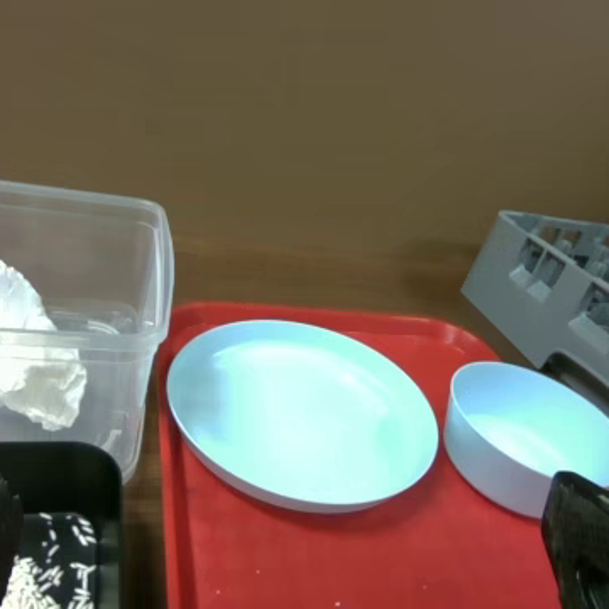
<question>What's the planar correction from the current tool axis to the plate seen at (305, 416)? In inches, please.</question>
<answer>0.6 in right, then 6.5 in down</answer>
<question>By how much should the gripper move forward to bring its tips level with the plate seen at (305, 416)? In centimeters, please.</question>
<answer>24.0 cm</answer>
